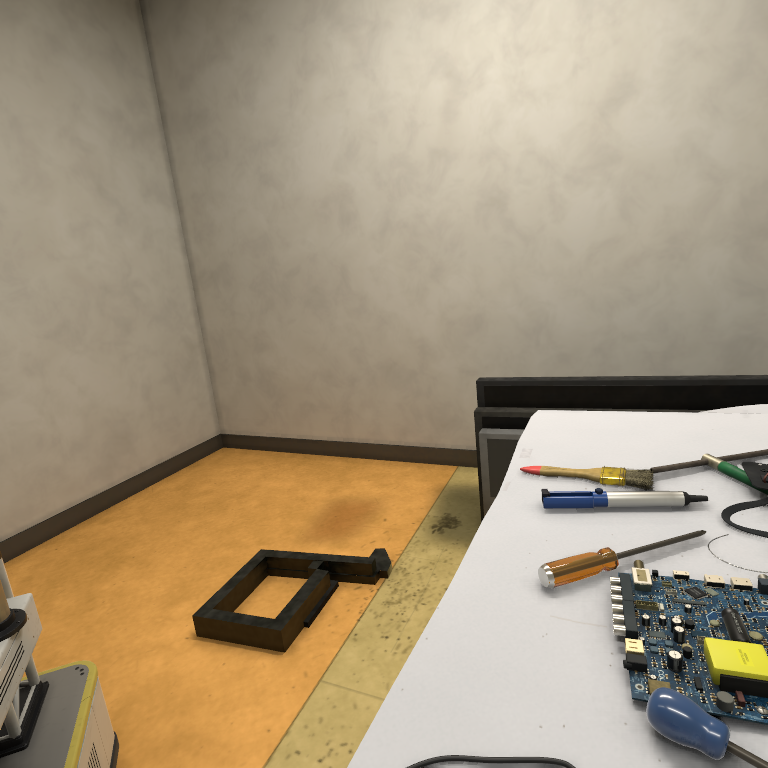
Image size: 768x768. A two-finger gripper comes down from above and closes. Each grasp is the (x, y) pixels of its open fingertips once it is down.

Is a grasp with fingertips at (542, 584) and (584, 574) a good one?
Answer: No

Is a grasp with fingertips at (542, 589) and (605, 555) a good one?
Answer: Yes

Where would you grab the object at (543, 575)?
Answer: [[535, 582], [623, 568]]

